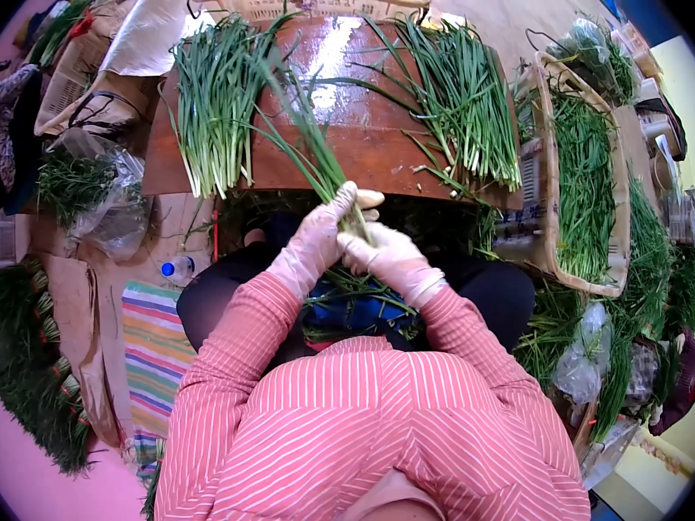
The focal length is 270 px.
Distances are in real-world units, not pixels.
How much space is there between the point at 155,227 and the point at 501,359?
101.4cm

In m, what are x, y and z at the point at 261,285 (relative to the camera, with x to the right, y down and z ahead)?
(-0.101, 0.029, 0.302)

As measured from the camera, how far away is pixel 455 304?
0.295m

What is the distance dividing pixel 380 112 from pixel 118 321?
1.153 m

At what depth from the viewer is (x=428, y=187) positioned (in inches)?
17.15

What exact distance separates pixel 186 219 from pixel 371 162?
65.1 cm

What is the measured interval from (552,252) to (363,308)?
47.2 cm

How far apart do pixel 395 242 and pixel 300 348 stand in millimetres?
229

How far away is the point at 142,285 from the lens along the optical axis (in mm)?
734

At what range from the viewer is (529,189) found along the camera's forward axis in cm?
55.7

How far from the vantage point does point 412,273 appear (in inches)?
11.85

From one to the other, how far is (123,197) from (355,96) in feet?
2.346

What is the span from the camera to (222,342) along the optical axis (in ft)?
0.883

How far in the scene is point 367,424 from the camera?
180 mm

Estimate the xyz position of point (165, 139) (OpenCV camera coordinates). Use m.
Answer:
(-0.351, -0.239, 0.390)

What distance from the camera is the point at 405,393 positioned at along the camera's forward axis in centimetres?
20.3

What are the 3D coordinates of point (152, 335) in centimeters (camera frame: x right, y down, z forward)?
(-76.0, 29.1, 80.5)

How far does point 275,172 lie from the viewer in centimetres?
42.1
